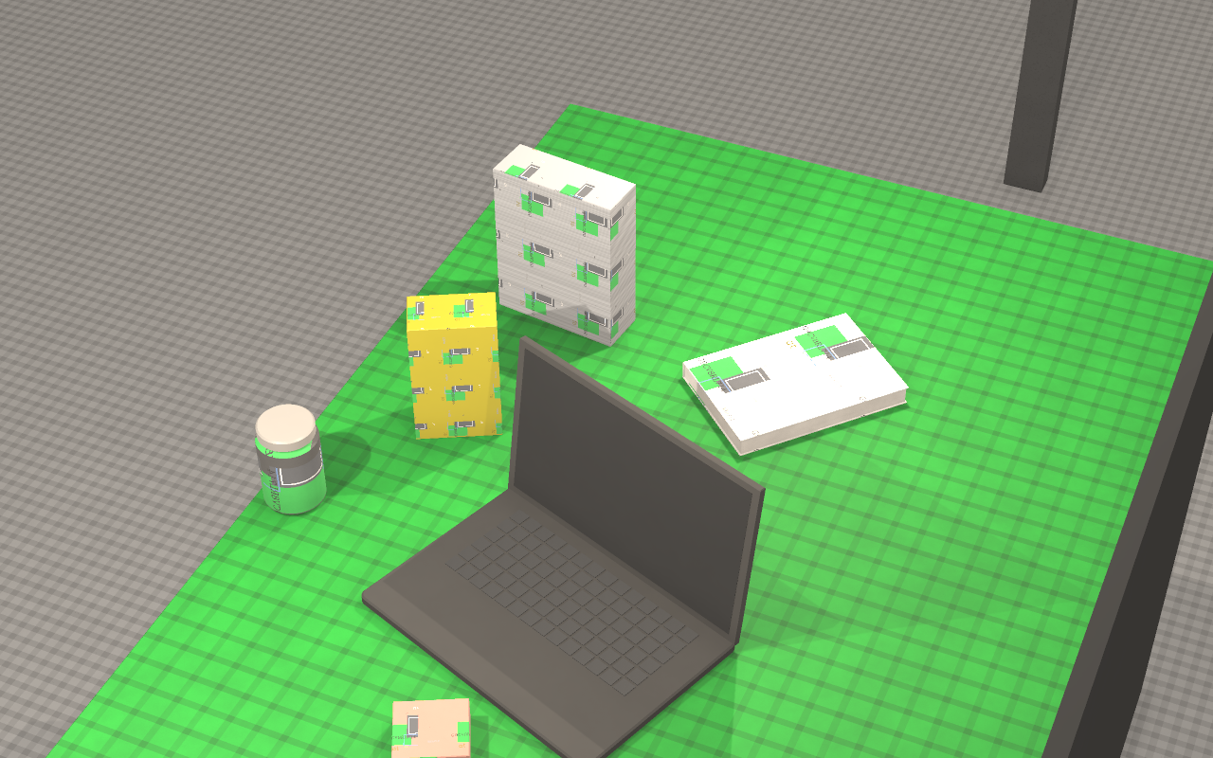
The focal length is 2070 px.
1. How far off is the box located at (566, 243) from whoever took this picture?
2.4 metres
2. Camera-to-laptop located at (585, 568) range?
2.2 metres
3. please estimate depth for the book located at (793, 383)
2.4 metres
4. Estimate the true distance between the spot at (264, 365) and the jar located at (290, 460).
1.5 metres
5. Please verify whether the lens is less than 1.2 metres from the spot at (590, 312). Return a boolean.
false
6. closer one? the spot at (872, 285) / the spot at (264, 365)
the spot at (872, 285)
7. What depth does the camera see the jar located at (290, 460) at?
2.2 metres
